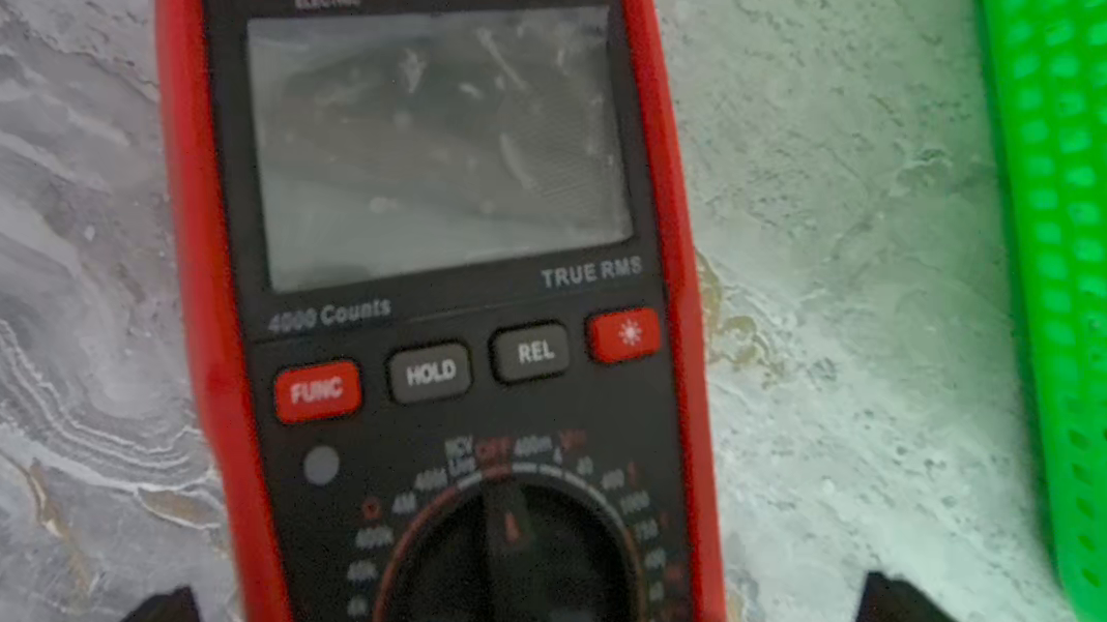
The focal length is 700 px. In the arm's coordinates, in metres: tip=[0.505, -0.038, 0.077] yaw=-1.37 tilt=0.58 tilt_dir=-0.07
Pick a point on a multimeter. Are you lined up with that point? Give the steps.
Multimeter: at (438, 263)
Going straight down, the gripper lands at: (528, 612)
Error right in the image ≈ -0.012 m
Error up in the image ≈ 0.045 m
Image right, in the arm's axes = (cos(yaw), sin(yaw)) = (cos(-1.37), sin(-1.37)) = (0.199, -0.980)
Image up, in the arm's axes = (-sin(yaw), cos(yaw)) = (0.980, 0.199)
Move = error right * image right + error up * image up = -0.012 * (0.199, -0.980) + 0.045 * (0.980, 0.199) = (0.042, 0.021) m
Target = tip + move = (0.505, -0.038) + (0.042, 0.021) = (0.547, -0.017) m
Distance to move = sqrt(0.042^2 + 0.021^2) = 0.047 m
Lined up (within 0.02 m)? 0.047 >= 0.02, so no
